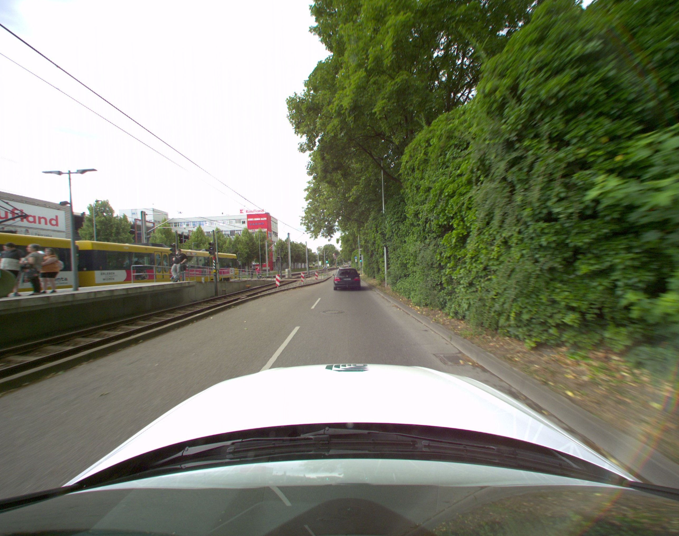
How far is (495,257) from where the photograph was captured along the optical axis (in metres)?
4.26

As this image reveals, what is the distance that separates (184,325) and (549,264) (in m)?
8.16

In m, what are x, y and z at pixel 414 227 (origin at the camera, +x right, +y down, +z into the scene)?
(2.18, -1.16, 7.38)

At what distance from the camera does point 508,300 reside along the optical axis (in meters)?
4.13

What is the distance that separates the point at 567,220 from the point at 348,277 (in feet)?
42.4

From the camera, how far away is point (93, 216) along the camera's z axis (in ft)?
111

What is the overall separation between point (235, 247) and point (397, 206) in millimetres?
58123

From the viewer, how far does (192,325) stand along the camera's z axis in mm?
7228

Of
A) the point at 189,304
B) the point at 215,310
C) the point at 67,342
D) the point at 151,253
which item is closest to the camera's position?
the point at 67,342

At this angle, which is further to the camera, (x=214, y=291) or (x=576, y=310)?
(x=214, y=291)

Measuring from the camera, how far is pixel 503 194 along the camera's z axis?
3.61 metres

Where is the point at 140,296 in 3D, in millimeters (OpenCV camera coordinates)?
(-8114, 1163, 10624)

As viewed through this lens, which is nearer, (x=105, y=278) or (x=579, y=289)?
(x=579, y=289)

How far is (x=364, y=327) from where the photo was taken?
252 inches

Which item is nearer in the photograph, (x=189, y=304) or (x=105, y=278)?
(x=189, y=304)

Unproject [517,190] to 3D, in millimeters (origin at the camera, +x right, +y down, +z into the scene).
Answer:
(2415, -1045, 3444)

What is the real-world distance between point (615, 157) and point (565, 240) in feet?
3.15

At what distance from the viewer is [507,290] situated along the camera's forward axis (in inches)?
157

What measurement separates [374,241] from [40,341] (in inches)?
611

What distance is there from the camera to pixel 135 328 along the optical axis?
7.76 meters

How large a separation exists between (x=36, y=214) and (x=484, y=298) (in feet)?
170

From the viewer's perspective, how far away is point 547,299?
11.9ft

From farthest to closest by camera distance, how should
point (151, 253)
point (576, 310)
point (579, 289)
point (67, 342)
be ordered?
point (151, 253) → point (67, 342) → point (576, 310) → point (579, 289)
